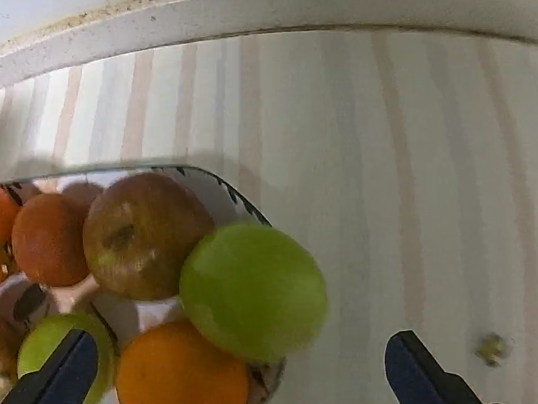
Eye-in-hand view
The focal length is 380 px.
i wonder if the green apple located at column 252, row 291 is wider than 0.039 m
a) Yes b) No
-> a
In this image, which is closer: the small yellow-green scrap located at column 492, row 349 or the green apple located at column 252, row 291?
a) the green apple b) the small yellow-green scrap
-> a
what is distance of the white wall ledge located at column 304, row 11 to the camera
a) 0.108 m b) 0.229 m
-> b
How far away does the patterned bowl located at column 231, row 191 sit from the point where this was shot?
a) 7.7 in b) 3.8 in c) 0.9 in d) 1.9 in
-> a
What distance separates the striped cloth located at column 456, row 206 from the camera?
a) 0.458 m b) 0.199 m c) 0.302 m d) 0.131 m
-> b
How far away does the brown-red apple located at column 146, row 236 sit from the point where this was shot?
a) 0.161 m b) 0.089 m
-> a
